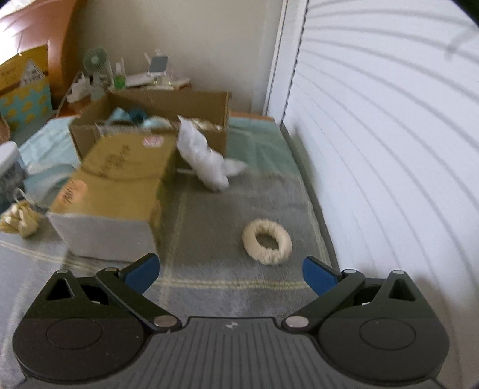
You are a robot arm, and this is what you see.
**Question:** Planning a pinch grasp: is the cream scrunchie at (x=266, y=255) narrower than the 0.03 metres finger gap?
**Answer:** No.

